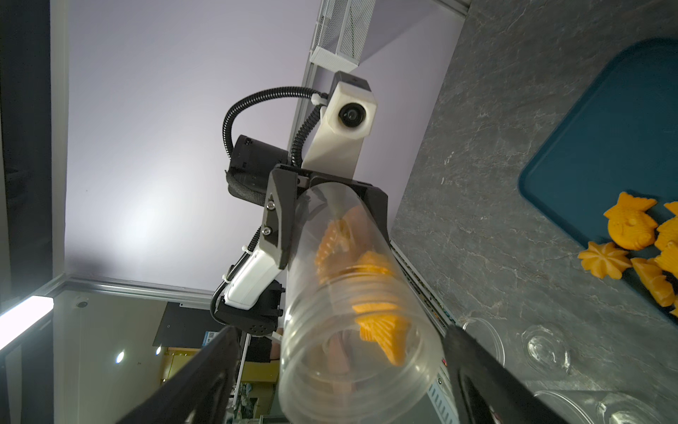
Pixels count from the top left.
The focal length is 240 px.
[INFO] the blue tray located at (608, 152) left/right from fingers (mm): right: 345
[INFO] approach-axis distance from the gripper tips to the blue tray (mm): 244
